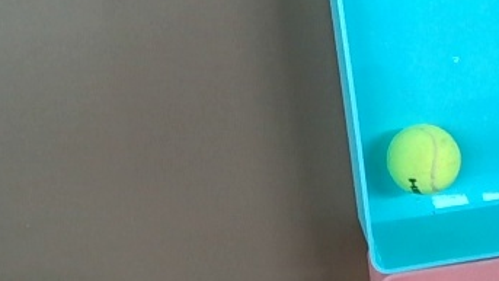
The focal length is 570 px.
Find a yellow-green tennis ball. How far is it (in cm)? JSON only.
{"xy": [425, 157], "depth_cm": 50.0}
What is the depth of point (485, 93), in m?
0.546
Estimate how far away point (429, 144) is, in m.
0.501
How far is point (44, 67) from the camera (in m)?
0.552
